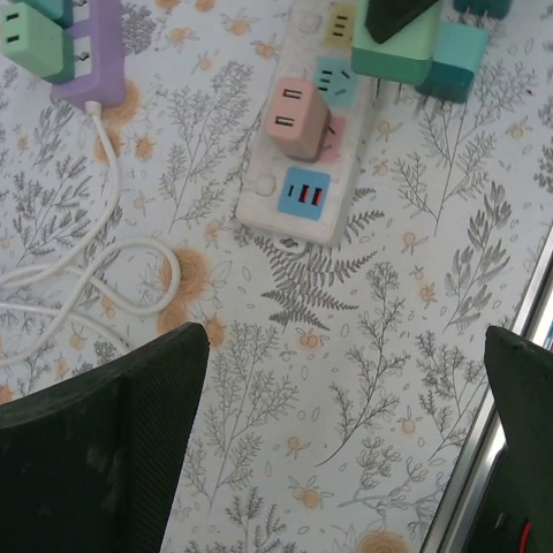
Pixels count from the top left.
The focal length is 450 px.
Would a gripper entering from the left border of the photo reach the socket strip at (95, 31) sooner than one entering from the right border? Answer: yes
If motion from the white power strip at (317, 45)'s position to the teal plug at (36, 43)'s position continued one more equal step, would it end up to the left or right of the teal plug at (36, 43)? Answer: left
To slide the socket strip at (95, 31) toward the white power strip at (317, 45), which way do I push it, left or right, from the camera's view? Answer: right
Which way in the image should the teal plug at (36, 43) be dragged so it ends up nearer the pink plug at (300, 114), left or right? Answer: right
